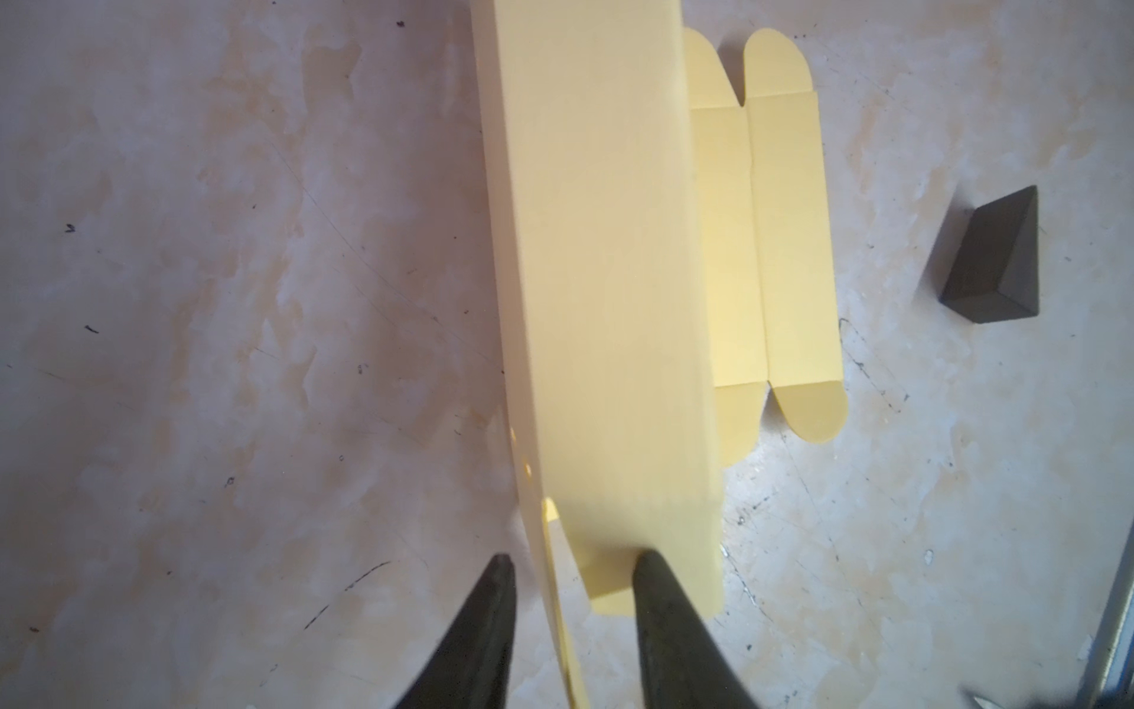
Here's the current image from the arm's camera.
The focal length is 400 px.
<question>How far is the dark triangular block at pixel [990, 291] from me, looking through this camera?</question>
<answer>About 205 millimetres.</answer>
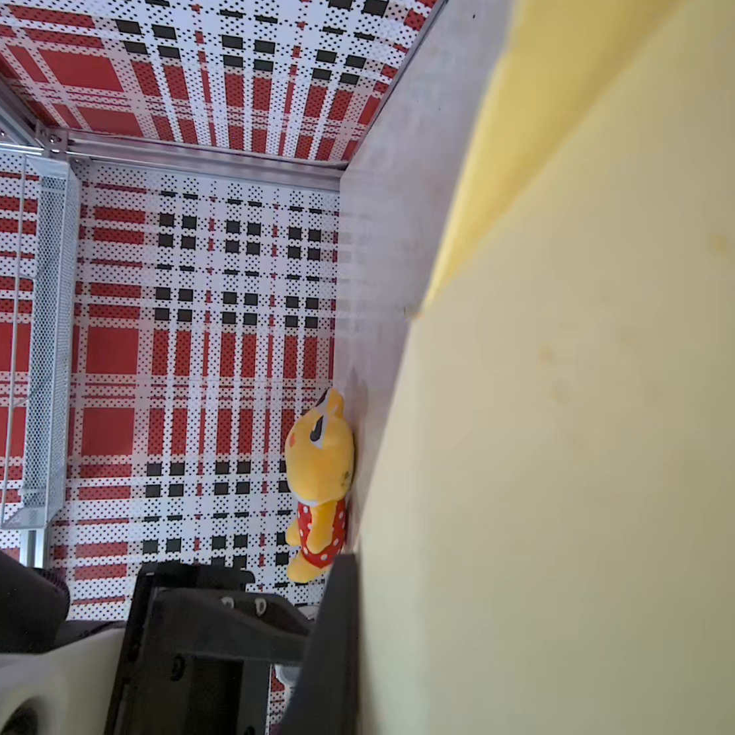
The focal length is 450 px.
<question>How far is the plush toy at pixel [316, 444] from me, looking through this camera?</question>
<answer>About 494 millimetres.</answer>
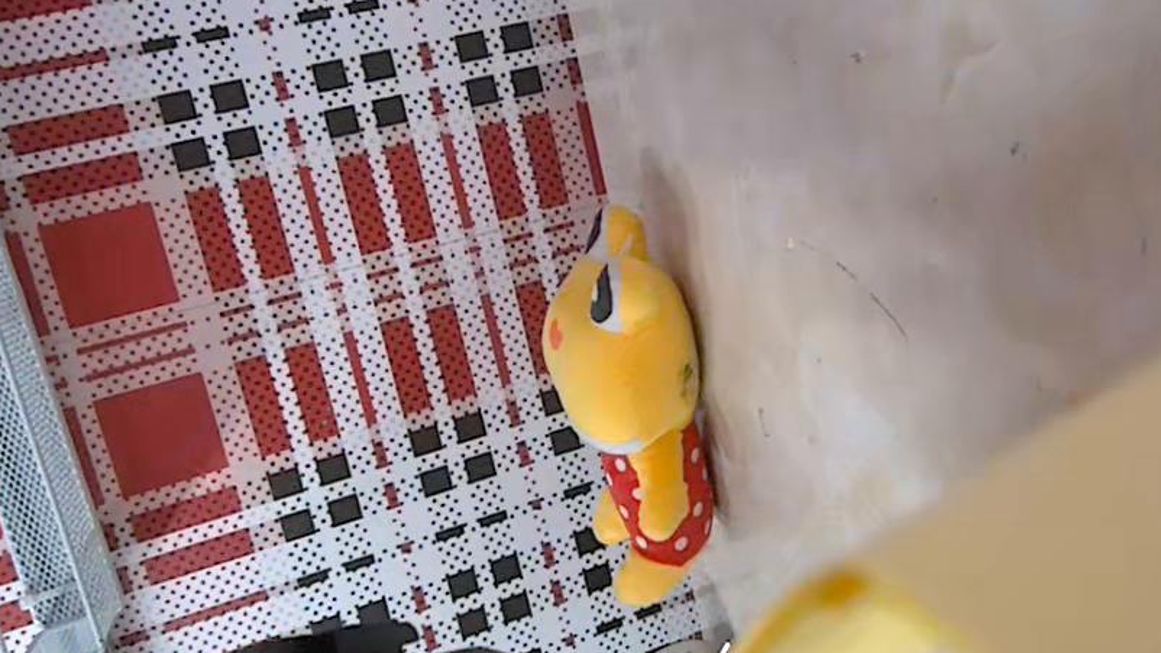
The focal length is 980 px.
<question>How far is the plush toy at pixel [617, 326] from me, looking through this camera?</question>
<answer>About 495 millimetres.</answer>
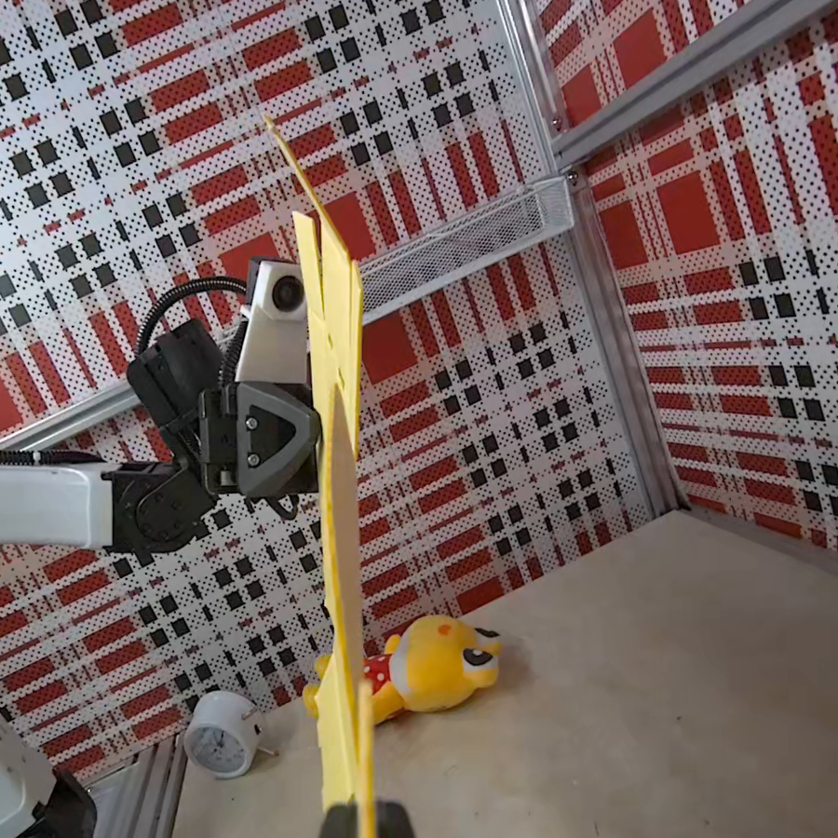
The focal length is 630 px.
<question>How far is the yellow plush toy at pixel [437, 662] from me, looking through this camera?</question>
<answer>About 623 millimetres.</answer>
